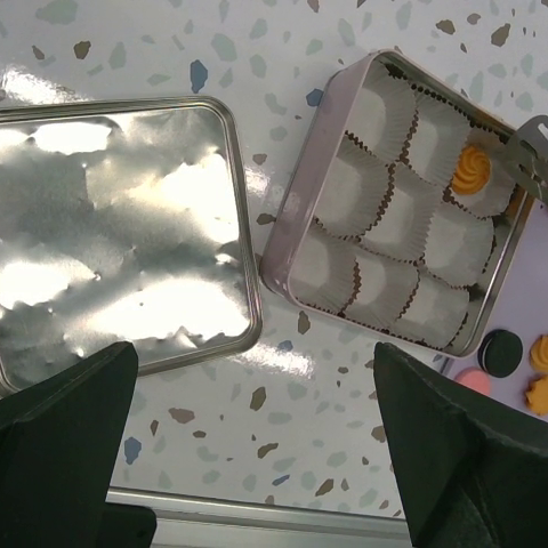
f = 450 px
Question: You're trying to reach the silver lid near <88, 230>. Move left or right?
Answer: Left.

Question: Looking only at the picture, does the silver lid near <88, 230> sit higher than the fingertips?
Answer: Yes.

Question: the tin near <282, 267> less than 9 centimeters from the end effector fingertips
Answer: No.

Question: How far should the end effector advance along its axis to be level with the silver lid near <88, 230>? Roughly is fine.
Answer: 14 centimeters.

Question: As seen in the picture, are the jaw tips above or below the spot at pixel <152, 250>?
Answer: Below.

